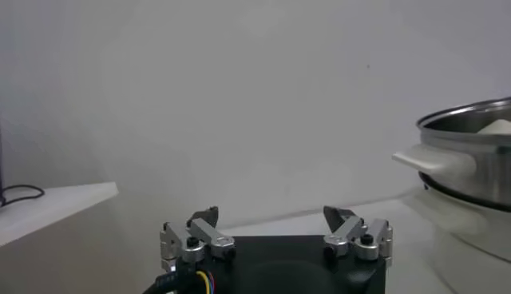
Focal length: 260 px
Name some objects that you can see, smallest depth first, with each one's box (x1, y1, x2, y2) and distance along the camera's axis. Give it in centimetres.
- stainless steel steamer pot: [393, 97, 511, 212]; 25.5 cm
- white electric cooker: [393, 98, 511, 294]; 25.6 cm

